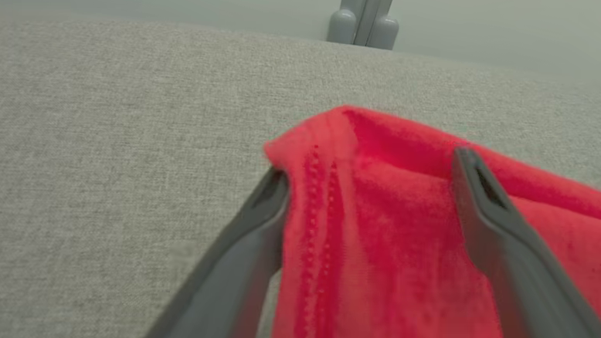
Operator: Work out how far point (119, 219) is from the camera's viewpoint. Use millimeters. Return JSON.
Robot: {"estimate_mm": 164}
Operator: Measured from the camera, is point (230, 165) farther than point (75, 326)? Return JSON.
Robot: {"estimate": true}
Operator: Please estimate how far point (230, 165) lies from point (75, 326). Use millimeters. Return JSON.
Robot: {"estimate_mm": 82}
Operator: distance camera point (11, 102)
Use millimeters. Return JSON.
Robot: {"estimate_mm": 196}
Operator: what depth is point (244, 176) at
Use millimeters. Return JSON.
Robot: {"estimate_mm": 184}
